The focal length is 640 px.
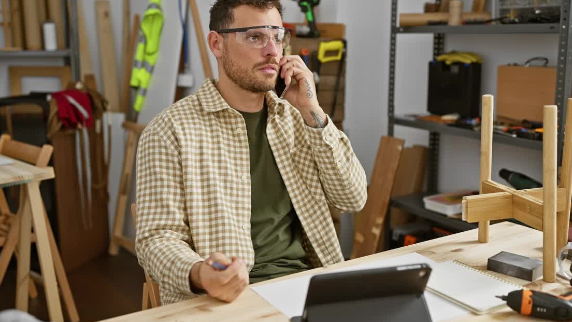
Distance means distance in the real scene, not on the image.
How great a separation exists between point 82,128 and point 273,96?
7.61 ft

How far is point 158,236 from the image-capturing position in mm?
1627

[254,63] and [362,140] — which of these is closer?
[254,63]

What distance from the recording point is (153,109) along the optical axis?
4.15 meters

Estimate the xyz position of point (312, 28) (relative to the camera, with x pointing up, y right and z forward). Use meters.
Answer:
(0.74, 0.15, 3.58)

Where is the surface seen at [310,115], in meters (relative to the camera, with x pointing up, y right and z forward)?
(0.13, 0.07, 1.91)

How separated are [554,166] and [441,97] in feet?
6.75

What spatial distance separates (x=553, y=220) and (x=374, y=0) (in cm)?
269

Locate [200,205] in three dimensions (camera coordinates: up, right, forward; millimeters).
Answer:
(-120, -232, 1739)

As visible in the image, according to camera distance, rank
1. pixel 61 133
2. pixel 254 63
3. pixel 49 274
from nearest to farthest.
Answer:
1. pixel 254 63
2. pixel 49 274
3. pixel 61 133

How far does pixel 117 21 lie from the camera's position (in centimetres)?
465

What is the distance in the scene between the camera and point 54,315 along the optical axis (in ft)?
9.77

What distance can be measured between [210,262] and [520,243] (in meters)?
0.84

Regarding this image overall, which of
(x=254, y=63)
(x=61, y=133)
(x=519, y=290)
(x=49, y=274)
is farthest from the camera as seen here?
(x=61, y=133)

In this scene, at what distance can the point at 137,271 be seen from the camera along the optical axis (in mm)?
4008

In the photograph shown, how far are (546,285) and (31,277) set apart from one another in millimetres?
2762

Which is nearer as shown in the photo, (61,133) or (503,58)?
(503,58)

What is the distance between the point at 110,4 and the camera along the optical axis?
4.62 meters

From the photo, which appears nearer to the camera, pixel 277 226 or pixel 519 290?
pixel 519 290

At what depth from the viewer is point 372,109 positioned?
3986 mm

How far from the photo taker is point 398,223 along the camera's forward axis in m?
3.70

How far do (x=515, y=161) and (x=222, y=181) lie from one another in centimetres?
195

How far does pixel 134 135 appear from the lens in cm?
422
